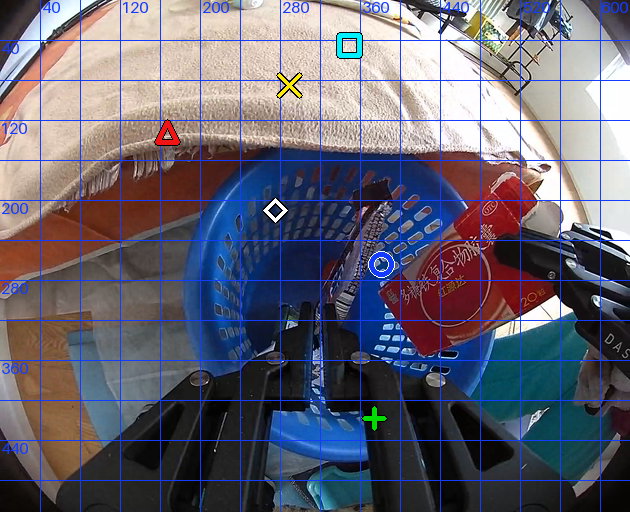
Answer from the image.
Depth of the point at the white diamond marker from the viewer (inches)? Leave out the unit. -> 9.1
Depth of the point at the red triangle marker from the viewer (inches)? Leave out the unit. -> 3.3
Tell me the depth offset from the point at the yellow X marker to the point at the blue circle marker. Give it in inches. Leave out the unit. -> 8.6
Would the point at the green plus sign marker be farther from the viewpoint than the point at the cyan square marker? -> Nope
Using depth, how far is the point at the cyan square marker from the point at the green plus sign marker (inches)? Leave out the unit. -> 9.2
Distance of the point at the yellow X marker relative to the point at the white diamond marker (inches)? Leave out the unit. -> 5.2
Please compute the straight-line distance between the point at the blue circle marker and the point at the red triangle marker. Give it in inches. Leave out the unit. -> 11.8
